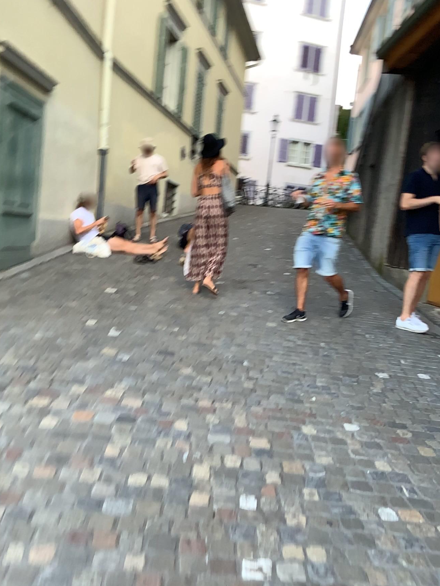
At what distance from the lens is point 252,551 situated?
196 cm

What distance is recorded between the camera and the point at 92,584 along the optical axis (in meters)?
1.74

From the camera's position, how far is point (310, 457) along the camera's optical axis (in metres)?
2.69

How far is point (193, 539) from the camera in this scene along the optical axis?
1993 mm

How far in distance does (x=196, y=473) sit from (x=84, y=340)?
73.3 inches

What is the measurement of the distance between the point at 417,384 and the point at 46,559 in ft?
9.60

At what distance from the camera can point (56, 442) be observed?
2.56m

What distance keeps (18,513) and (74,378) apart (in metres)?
1.36

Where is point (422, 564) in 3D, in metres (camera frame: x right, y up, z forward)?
(0.76, -1.01, 2.00)

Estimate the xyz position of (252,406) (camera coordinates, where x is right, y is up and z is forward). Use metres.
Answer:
(0.19, -0.68, 3.21)

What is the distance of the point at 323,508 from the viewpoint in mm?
2268

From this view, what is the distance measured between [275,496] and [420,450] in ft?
3.33

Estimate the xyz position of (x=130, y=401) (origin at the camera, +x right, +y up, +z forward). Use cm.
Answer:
(-51, -62, 309)

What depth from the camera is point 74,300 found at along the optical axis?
4.80 m

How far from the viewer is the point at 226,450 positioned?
265cm

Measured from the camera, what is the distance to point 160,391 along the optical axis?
3293 mm

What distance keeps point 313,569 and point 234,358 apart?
2.21 m
